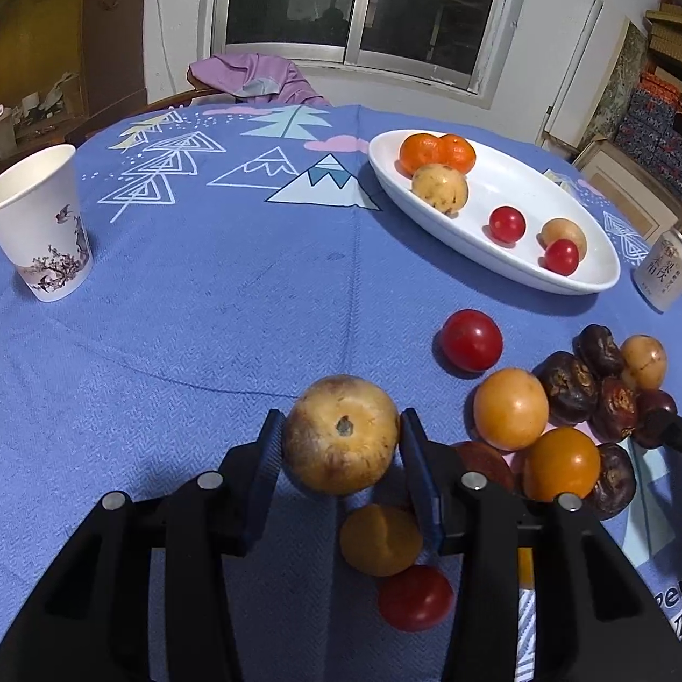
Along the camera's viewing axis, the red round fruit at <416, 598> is 8 cm out.
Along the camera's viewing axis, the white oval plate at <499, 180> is 32 cm out.
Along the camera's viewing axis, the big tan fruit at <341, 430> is 11 cm out.
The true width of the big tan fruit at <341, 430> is 4 cm.
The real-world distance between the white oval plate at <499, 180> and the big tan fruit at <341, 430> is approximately 35 cm.
